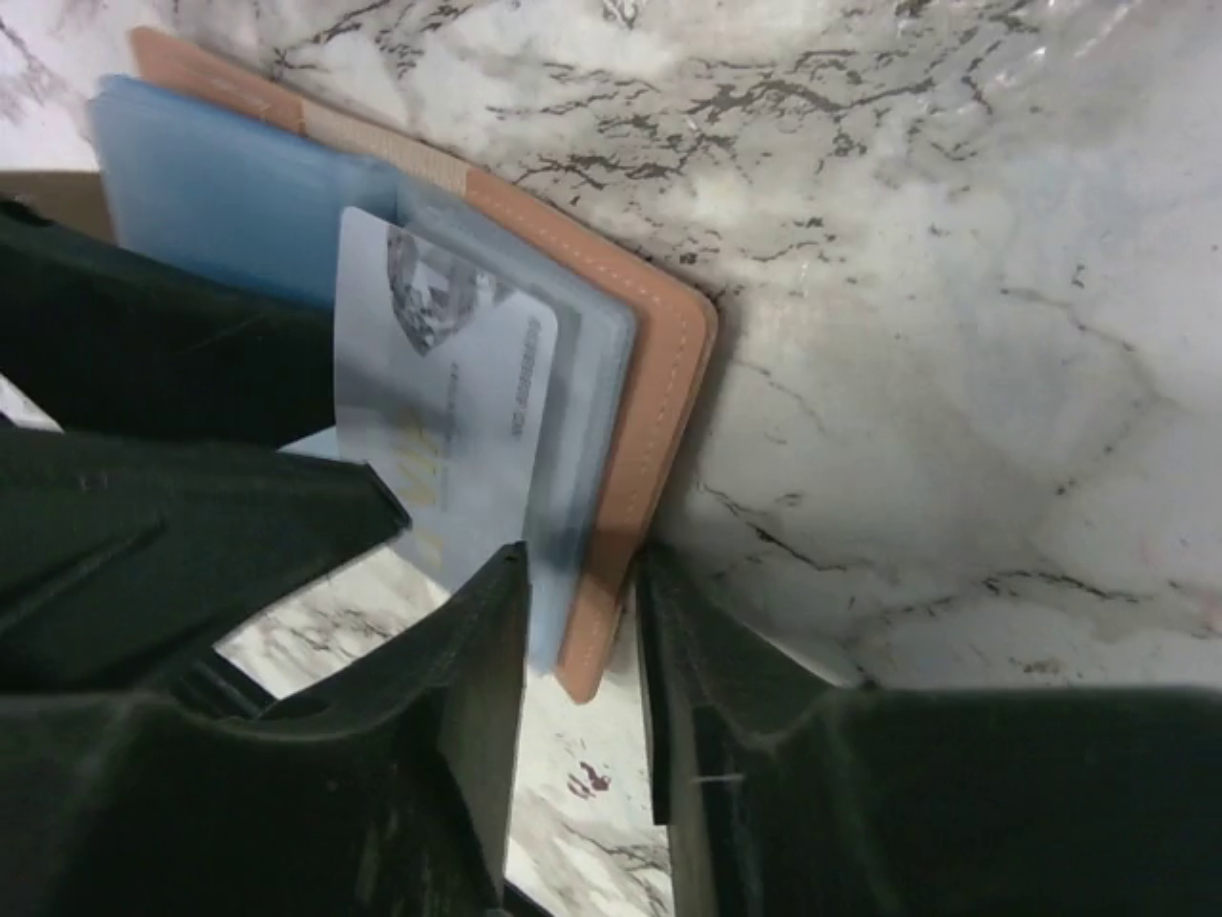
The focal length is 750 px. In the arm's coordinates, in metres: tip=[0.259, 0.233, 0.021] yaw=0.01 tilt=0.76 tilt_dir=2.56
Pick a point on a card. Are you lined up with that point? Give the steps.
Card: pixel (443, 348)
Where the gripper would land if lowered vertically: (587, 561)
Offset right in the image ≈ -0.029 m
Offset up in the image ≈ 0.040 m
Image right, in the arm's axes = (cos(yaw), sin(yaw)) = (cos(0.01), sin(0.01)) = (1.000, 0.010)
Image up, in the arm's axes = (-sin(yaw), cos(yaw)) = (-0.010, 1.000)
Move = offset right × image right + offset up × image up = -0.029 × (1.000, 0.010) + 0.040 × (-0.010, 1.000) = (-0.029, 0.040) m
Target = tip + move = (0.259, 0.233) + (-0.029, 0.040) = (0.230, 0.273) m
Length of the move = √((-0.029)² + 0.040²) = 0.049 m
Lined up (within 0.02 m)? 0.049 ≥ 0.02, so no
